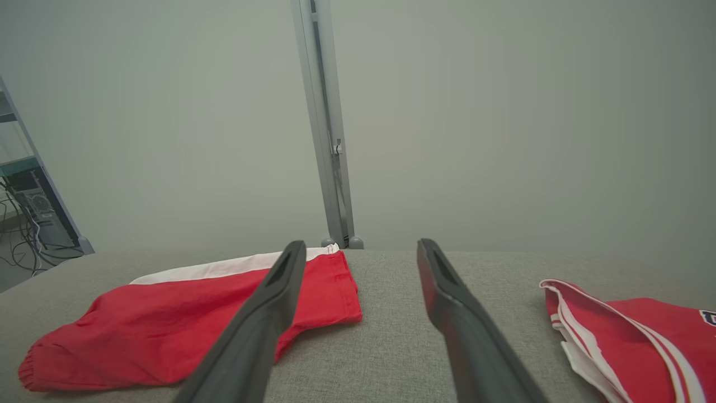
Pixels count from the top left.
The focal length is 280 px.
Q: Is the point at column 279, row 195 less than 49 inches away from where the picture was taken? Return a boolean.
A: True
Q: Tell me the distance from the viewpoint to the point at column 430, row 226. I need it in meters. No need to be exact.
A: 0.67 meters
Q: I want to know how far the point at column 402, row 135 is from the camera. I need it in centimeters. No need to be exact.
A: 61 centimeters
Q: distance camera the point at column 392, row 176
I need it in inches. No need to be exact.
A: 25 inches
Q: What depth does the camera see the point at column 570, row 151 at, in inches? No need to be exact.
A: 21 inches
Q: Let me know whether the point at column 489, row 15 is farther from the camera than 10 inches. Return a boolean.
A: True
